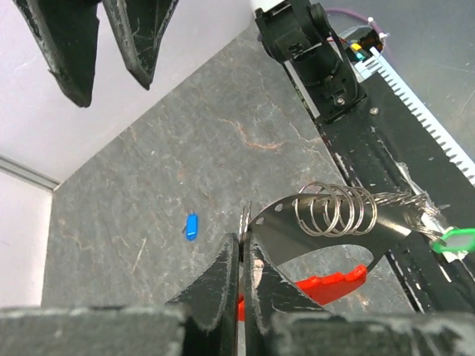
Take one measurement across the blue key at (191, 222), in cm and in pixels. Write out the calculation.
Actual size ≈ 4.6 cm
Opposite edges: (191, 213), (191, 240)
Size in pixels = 240 - 213 = 27 px
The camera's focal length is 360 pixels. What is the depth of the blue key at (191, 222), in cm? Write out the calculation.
Distance = focal length * actual size / size in pixels = 360 * 4.6 / 27 = 61.3 cm
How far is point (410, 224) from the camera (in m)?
0.195
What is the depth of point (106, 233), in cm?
74.9
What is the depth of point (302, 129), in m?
0.558
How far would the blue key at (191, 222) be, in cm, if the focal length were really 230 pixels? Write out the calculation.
Distance = focal length * actual size / size in pixels = 230 * 4.6 / 27 = 39.2 cm
